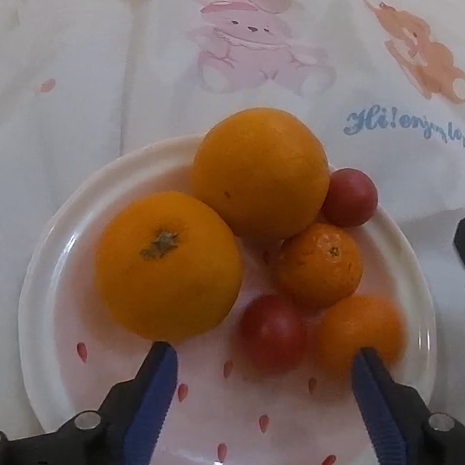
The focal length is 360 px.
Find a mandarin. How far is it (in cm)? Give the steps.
Position in the image: (319, 263)
Endpoints: (281, 292), (357, 243)
Size in pixels = √((357 − 281)² + (292 − 243)²) = 90 px
Actual size ≈ 4.4 cm
Distance = focal length × actual size ÷ size in pixels = 360 × 4.4 ÷ 90 = 17.6 cm
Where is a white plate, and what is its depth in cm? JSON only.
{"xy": [41, 353], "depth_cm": 12.3}
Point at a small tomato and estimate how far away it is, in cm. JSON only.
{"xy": [350, 196], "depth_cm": 17.0}
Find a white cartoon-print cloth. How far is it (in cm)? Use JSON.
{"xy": [261, 35], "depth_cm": 23.6}
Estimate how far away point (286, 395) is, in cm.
16.6
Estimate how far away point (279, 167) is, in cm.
14.1
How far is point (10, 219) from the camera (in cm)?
14.4
